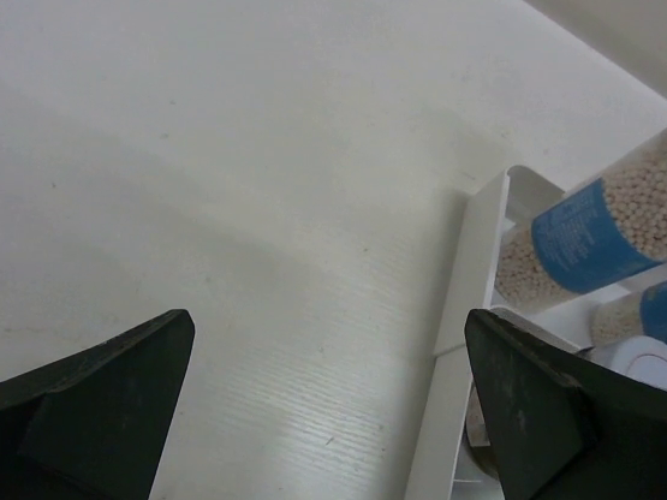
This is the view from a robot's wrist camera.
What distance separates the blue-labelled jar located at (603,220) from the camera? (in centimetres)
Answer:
Close to 23.3 cm.
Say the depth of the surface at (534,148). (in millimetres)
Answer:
It's roughly 390 mm from the lens.
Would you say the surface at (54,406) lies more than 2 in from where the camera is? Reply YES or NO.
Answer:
YES
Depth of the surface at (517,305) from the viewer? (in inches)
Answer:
Close to 11.9 in.
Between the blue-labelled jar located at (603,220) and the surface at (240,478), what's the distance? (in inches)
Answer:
8.4 in
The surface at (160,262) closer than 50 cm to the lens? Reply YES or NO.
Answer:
YES
